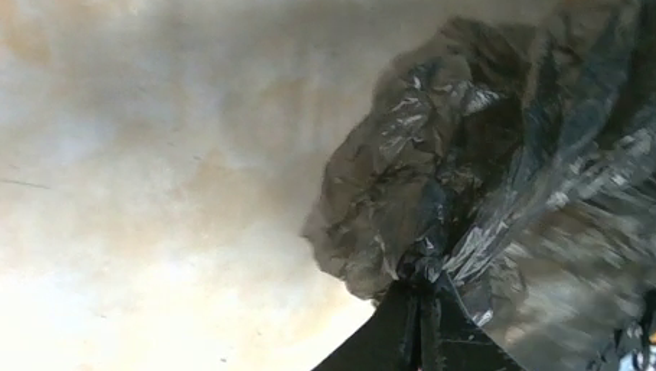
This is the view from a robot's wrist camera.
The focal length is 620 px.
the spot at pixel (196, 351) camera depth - 22.8 cm
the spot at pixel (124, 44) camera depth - 17.3 cm
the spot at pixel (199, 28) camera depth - 18.3 cm
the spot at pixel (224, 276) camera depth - 22.3 cm
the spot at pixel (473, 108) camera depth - 16.0 cm
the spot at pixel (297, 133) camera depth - 21.8 cm
